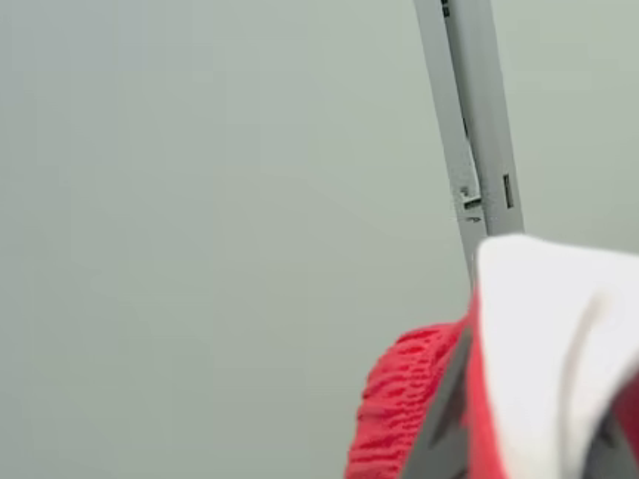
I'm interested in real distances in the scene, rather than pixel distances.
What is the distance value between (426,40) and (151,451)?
1.361 ft

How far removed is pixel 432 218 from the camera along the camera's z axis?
0.69m

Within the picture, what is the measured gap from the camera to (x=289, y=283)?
2.055 ft

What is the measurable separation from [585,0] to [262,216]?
1.346 feet

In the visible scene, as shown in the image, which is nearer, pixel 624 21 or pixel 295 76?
pixel 295 76

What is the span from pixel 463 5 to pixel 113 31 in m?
0.30

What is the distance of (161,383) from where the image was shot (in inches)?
23.23

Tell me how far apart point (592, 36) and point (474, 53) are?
15.6cm

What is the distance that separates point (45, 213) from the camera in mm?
544

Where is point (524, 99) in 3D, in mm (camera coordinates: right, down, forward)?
(204, -141, 715)

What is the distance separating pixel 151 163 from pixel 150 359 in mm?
146

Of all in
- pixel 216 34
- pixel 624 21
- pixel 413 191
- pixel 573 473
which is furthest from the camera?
pixel 624 21

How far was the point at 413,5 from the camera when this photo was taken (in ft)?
2.13

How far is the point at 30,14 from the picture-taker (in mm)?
527

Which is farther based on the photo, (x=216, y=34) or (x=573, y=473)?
(x=216, y=34)

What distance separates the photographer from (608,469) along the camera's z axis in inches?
2.72

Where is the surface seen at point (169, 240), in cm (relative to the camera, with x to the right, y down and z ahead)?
(-10.7, 0.2, 58.1)

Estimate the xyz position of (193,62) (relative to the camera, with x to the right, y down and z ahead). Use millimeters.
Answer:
(-87, -127, 574)

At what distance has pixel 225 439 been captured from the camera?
0.61 meters

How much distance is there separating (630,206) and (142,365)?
555 millimetres

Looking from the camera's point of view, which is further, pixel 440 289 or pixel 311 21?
pixel 440 289

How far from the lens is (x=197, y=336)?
59.7cm

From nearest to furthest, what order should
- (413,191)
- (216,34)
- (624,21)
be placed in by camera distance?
(216,34) < (413,191) < (624,21)
